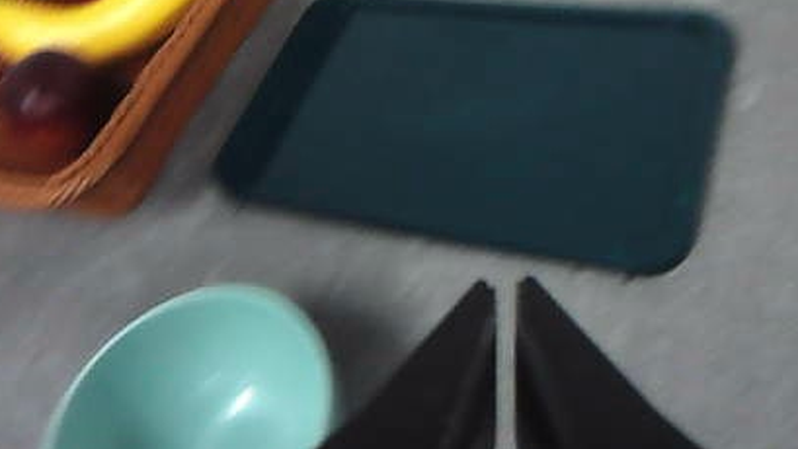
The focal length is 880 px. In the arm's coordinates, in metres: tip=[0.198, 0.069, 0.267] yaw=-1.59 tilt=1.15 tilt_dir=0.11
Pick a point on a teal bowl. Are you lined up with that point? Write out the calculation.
Teal bowl: pixel (205, 401)
Going straight down, the gripper lands: below the picture
Error right in the picture ≈ -0.201 m
Error up in the picture ≈ 0.108 m
Picture right, in the arm's axes = (cos(yaw), sin(yaw)) = (cos(-1.59), sin(-1.59)) = (-0.019, -1.000)
Picture up, in the arm's axes = (-sin(yaw), cos(yaw)) = (1.000, -0.019)
Move = error right × picture right + error up × picture up = -0.201 × (-0.019, -1.000) + 0.108 × (1.000, -0.019) = (0.112, 0.199) m
New position = tip + move = (0.198, 0.069) + (0.112, 0.199) = (0.310, 0.268) m
Length of the move = √(0.112² + 0.199²) = 0.228 m
Lined up (within 0.02 m)? 0.228 ≥ 0.02, so no
